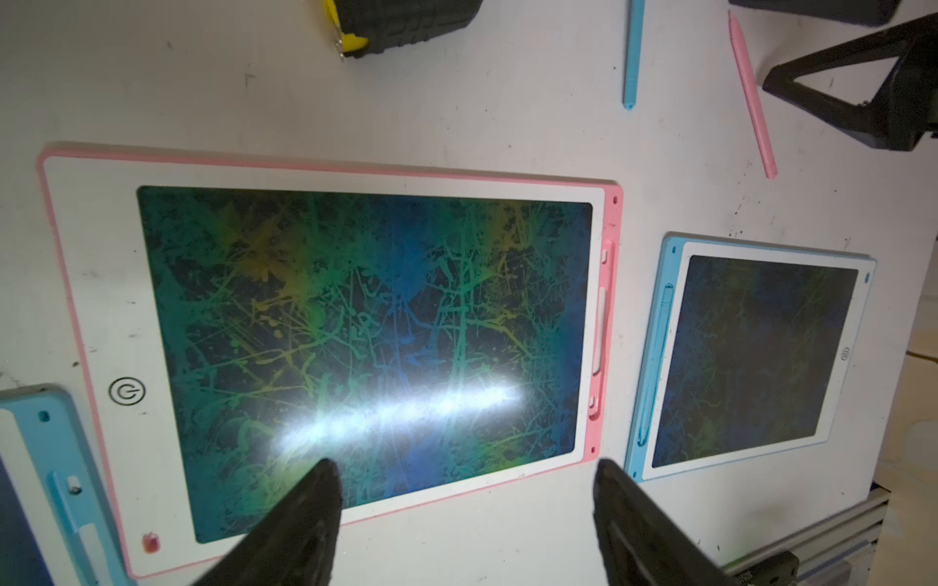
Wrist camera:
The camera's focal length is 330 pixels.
side-to-side offset of the blue-framed tablet at (751, 354) from fingertips
Answer: Right by 255 mm
Lateral offset direction of the pink-framed writing tablet at (354, 329) relative to the TCP: left or right?
Answer: Left
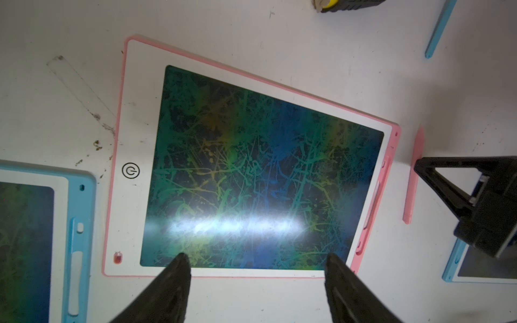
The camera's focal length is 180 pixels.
side-to-side offset of the blue pen at (439, 28) from fingertips
Answer: Right by 209 mm
Lateral offset direction of the blue tablet at (81, 209) relative to the TCP: left or right?
Answer: Left
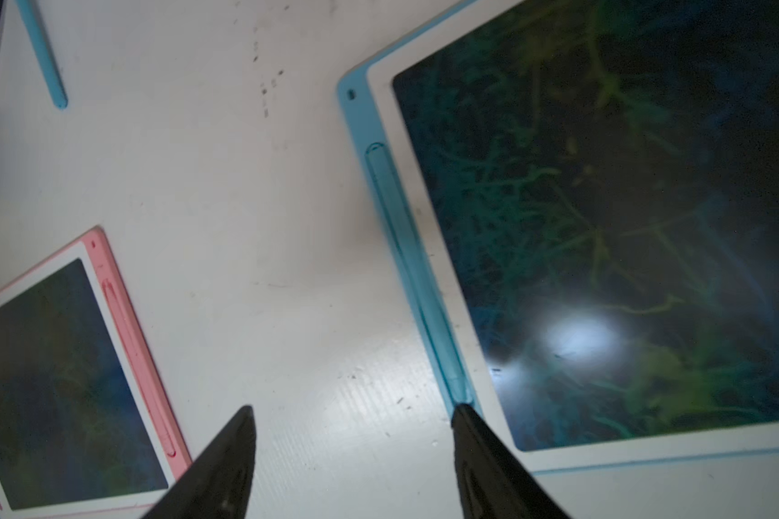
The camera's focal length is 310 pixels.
side-to-side offset of the loose stylus at (37, 46) from fingertips
Answer: Left by 216 mm
